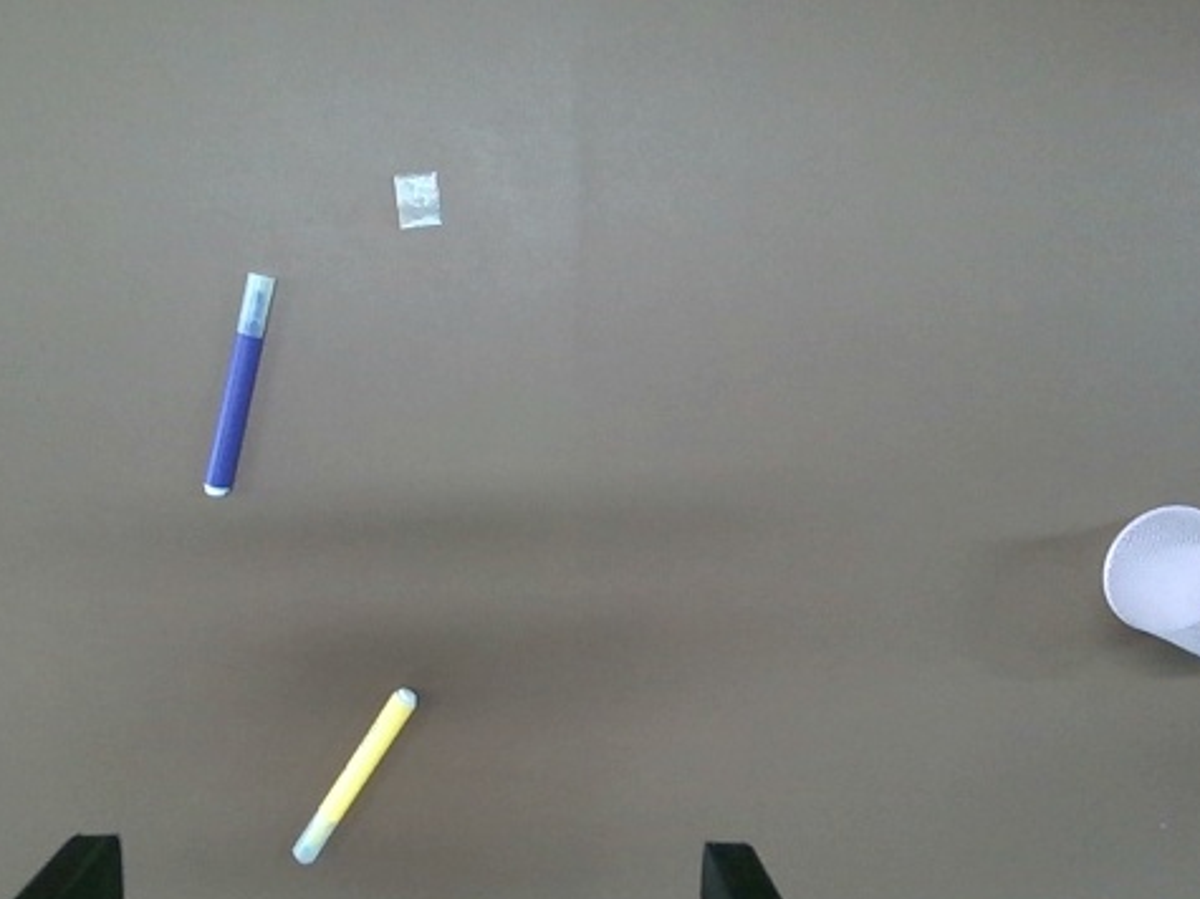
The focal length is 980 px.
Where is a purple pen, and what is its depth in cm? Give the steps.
Location: (258, 286)
Opposite edges: (216, 497), (262, 277)
Span in the image = √((262 - 216)² + (497 - 277)²) = 225 px
Physical span ≈ 13.2 cm
Distance from the camera = focal length × physical span / span in the image = 980 × 13.2 / 225 = 57.5 cm
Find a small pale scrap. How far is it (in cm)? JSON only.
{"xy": [415, 190], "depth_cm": 55.8}
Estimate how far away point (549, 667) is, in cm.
61.1
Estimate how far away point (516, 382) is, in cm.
57.9
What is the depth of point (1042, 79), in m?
0.553
